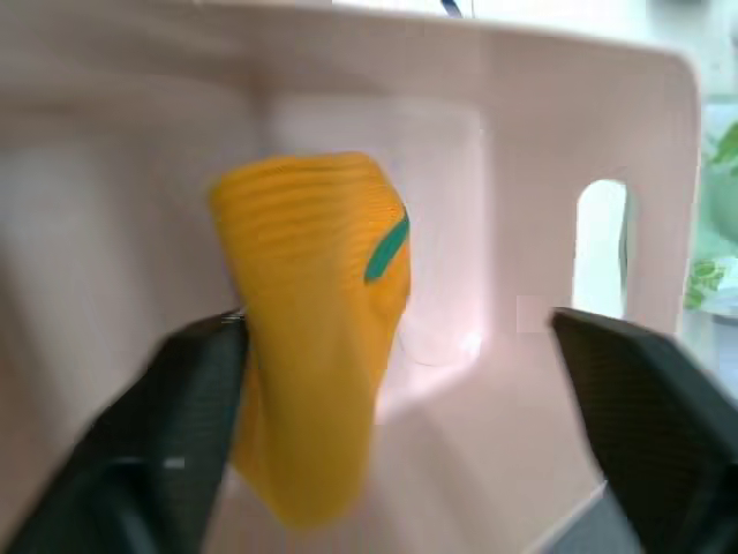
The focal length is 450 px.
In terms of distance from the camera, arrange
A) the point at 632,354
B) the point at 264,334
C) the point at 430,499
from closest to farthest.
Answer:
1. the point at 632,354
2. the point at 264,334
3. the point at 430,499

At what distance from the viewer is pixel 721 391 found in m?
0.06

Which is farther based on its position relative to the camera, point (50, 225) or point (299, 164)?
point (50, 225)

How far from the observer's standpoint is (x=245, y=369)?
92mm

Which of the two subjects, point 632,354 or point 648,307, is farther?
point 648,307

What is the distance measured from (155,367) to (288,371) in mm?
35

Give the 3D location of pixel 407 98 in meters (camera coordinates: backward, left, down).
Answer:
(-0.194, -0.018, -0.077)

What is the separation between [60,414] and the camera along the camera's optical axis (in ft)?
0.49

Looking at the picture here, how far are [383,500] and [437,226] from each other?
0.13 meters

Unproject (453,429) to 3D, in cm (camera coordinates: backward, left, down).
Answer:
(-22.1, -4.3, 7.5)

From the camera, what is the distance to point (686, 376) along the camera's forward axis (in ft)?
0.22

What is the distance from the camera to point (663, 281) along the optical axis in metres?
0.19

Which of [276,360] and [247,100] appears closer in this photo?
[276,360]

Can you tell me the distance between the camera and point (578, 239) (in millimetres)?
219

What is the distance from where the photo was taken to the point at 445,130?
0.704 feet

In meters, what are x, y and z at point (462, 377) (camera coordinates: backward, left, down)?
(-0.256, -0.055, 0.057)

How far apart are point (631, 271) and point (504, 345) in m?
0.08

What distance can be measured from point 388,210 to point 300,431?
6.9cm

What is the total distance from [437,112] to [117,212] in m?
0.14

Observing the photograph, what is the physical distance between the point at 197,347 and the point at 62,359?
0.10 meters

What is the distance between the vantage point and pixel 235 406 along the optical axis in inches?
3.35

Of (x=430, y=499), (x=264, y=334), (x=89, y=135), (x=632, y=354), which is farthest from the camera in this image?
(x=430, y=499)

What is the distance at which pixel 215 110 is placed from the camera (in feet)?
0.50
